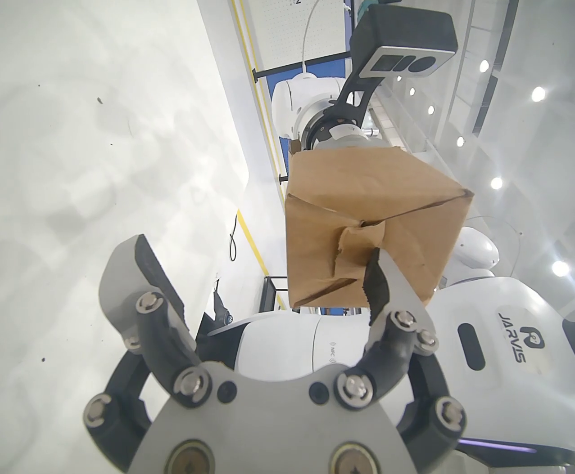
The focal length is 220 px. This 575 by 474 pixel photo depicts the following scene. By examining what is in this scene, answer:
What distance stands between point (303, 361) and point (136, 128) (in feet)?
1.586

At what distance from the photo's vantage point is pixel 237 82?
6.787 ft

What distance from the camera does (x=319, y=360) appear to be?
0.418 metres

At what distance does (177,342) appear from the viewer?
0.066 m

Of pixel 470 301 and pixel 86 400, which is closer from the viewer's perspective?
pixel 86 400

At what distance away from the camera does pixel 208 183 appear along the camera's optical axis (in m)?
0.432

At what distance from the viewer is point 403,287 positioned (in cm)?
9.6

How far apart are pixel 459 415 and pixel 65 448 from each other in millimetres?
298

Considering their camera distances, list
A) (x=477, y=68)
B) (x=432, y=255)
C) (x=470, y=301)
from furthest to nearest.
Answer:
(x=477, y=68), (x=470, y=301), (x=432, y=255)

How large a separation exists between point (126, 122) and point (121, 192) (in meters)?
0.087

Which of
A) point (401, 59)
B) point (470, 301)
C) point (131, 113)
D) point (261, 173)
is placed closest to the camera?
point (401, 59)

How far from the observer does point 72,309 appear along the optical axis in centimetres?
17.8

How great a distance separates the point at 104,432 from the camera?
0.164ft

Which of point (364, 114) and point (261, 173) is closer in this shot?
point (364, 114)

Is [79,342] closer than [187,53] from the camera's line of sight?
Yes

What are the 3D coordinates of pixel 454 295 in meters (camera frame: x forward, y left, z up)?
(0.387, -0.299, -0.105)

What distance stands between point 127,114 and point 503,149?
526.6cm

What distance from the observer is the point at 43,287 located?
15.5 cm

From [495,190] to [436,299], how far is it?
4.938 metres

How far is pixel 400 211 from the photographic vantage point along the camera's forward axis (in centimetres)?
10.3

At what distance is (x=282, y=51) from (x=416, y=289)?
293.5 centimetres

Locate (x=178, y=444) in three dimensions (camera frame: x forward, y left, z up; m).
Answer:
(0.044, 0.025, -0.048)

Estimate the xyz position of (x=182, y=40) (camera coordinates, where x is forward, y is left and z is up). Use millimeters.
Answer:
(346, 180, 340)
